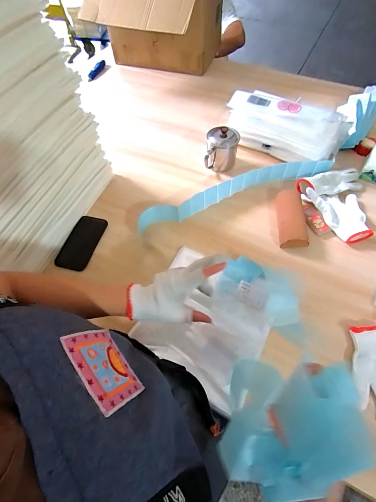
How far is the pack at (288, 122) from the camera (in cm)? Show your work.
Edges: (227, 106), (348, 136)
Real size across the view ≈ 37.2 cm
Size in the image = √((348 - 227)² + (136 - 106)²) = 125 px
Focal length ≈ 260 px
Distance = focal length × real size / size in the image = 260 × 37.2 / 125 = 77.4 cm
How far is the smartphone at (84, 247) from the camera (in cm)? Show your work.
Edges: (94, 217), (67, 269)
Real size across the view ≈ 14.5 cm
Size in the image = √((94 - 67)² + (269 - 217)²) = 59 px
Distance = focal length × real size / size in the image = 260 × 14.5 / 59 = 63.9 cm
